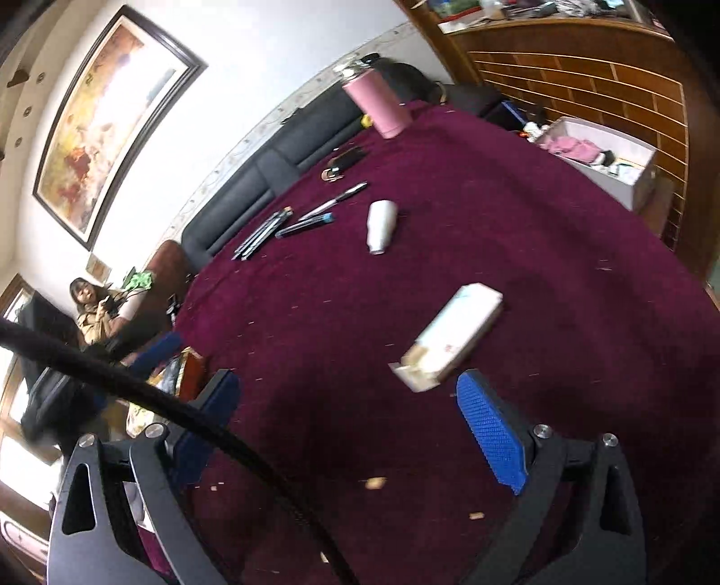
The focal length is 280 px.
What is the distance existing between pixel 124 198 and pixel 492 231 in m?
2.324

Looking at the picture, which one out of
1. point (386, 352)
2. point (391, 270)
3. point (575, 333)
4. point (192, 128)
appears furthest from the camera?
point (192, 128)

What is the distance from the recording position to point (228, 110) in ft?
4.276

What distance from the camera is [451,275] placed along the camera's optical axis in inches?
8.44

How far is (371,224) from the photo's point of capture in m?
0.299

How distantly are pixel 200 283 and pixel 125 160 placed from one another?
1.570m

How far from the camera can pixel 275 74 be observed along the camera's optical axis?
120.1 centimetres

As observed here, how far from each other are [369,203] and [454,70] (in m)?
1.393

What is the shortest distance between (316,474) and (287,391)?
9.6 cm

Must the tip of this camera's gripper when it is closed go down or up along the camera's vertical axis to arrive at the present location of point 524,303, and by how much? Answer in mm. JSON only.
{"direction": "up", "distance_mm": 31}

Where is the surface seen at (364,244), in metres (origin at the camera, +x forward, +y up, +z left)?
(0.320, 0.060, -0.022)

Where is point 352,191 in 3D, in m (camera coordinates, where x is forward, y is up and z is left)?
(0.414, 0.164, -0.010)

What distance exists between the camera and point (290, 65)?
1.174 meters

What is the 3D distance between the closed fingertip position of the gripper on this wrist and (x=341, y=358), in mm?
114

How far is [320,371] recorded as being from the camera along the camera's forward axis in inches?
9.79

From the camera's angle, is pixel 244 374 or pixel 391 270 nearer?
pixel 391 270

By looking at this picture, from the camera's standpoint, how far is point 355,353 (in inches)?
9.21

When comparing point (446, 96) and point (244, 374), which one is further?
point (446, 96)

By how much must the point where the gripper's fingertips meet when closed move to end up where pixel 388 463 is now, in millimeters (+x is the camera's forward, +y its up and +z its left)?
(28, -74, -27)

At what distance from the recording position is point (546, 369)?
12.7 cm

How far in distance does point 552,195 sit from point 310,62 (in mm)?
1656

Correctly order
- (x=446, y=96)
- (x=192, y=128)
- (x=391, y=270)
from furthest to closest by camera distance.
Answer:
(x=192, y=128) > (x=446, y=96) > (x=391, y=270)

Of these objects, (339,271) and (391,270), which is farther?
(339,271)

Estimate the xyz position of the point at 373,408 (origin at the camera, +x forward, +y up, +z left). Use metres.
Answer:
(0.191, -0.082, -0.020)

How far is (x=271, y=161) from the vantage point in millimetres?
1367

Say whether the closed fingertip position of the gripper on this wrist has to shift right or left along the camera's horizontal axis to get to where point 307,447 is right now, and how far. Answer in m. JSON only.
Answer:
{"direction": "left", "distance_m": 0.033}

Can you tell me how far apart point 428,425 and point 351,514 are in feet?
0.272
